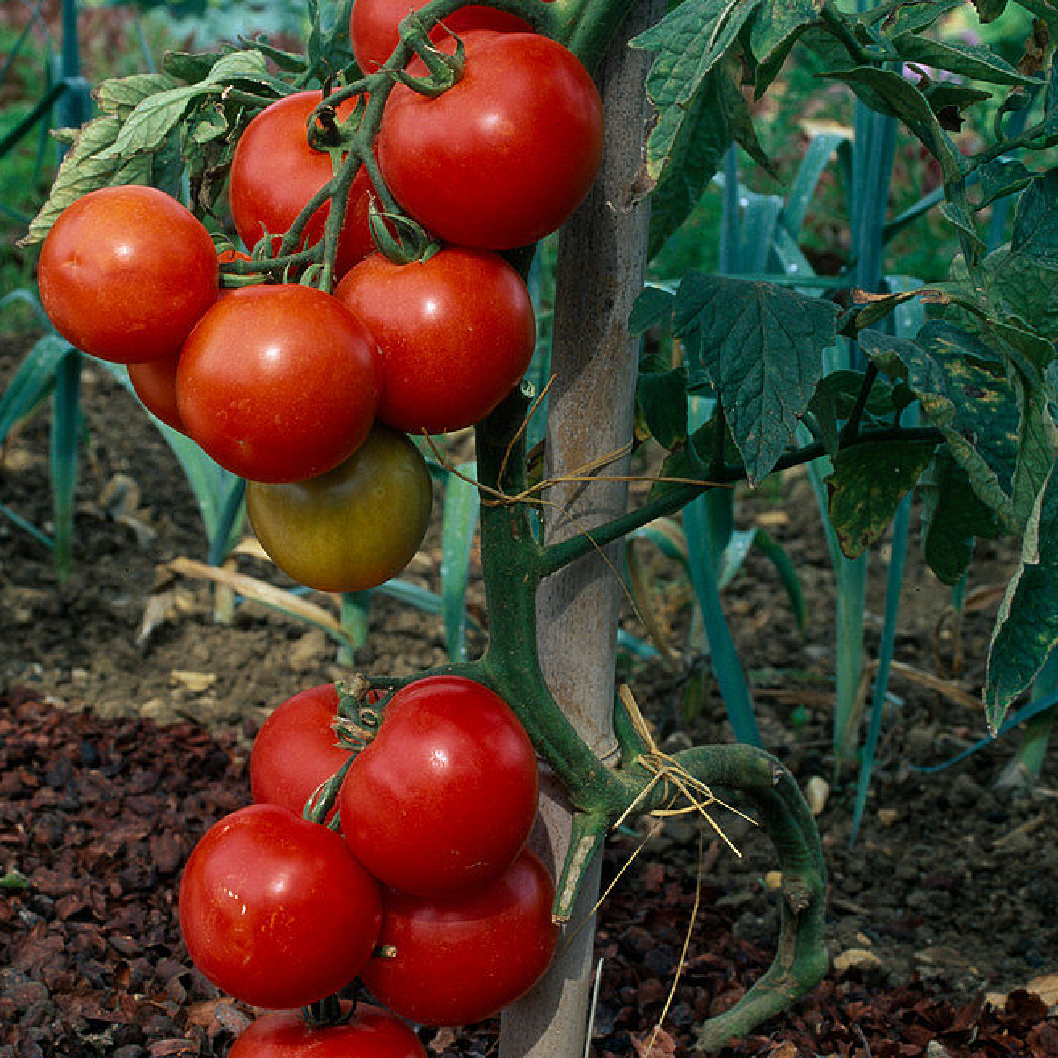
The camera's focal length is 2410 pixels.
Query: Quick one: depth of the red tomato at pixel (440, 789)?
Result: Seen from the camera, the red tomato at pixel (440, 789) lies at a depth of 840 millimeters.
Query: wondering how long the unripe green tomato at pixel (347, 516) is
Result: The span of the unripe green tomato at pixel (347, 516) along its longest direction is 61 millimeters.
Query: I'm curious how wide the red tomato at pixel (440, 789) is.
Result: To fit around the red tomato at pixel (440, 789), the fingers should spread 66 millimeters.
